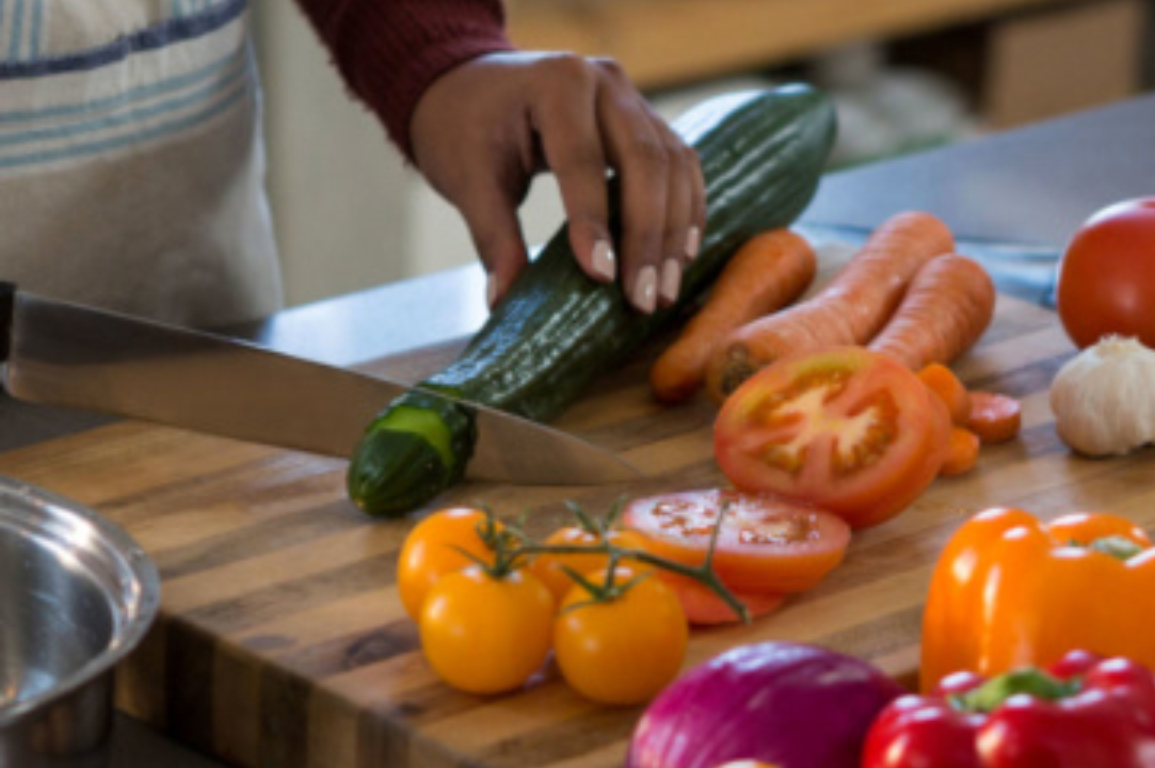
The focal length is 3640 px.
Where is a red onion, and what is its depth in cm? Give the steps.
Location: (759, 721)
Endpoints: (628, 750), (903, 689)
Span in the image = √((903 - 628)² + (750 - 689)²) = 282 px
Actual span ≈ 7.6 cm
Distance from the camera = focal length · actual span / span in the image = 3640 · 7.6 / 282 = 98.1 cm
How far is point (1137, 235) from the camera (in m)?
1.331
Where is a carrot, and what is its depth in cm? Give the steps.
Location: (836, 302)
Endpoints: (708, 388), (948, 228)
Span in the image = √((948 - 708)² + (388 - 228)²) = 288 px
Actual span ≈ 10.9 cm
Distance from the camera = focal length · actual span / span in the image = 3640 · 10.9 / 288 = 137.8 cm
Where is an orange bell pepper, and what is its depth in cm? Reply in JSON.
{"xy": [1118, 616], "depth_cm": 100.8}
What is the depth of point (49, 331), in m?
1.198
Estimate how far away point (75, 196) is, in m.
1.357
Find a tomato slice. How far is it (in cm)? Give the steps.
Location: (743, 539)
Endpoints: (622, 516), (843, 558)
Span in the image = √((843 - 622)² + (558 - 516)²) = 225 px
Actual span ≈ 7.0 cm
Distance from the camera = focal length · actual span / span in the image = 3640 · 7.0 / 225 = 113.2 cm
